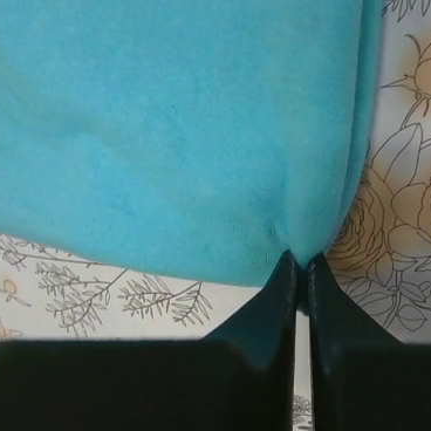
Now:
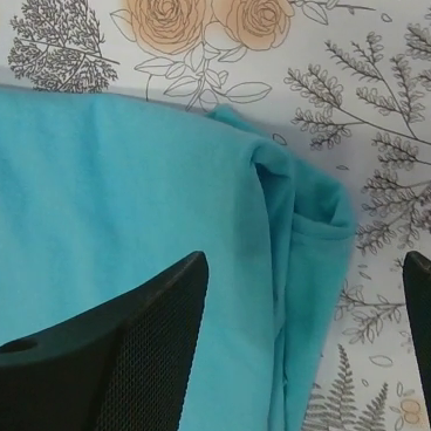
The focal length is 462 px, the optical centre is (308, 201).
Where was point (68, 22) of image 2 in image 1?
out of view
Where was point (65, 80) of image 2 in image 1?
out of view
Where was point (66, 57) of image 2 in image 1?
out of view
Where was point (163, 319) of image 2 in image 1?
on the gripper
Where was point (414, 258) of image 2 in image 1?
on the gripper
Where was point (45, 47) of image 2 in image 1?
out of view
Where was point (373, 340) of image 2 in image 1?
out of view
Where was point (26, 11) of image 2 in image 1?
out of view
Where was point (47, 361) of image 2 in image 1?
on the gripper
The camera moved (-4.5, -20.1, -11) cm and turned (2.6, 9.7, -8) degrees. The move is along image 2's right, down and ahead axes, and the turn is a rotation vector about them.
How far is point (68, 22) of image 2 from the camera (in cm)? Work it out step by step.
In image 1: out of view, so can't triangulate
Depth ~ 20.5 cm
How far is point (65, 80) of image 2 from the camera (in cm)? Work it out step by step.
In image 1: out of view, so can't triangulate
Depth ~ 21.4 cm
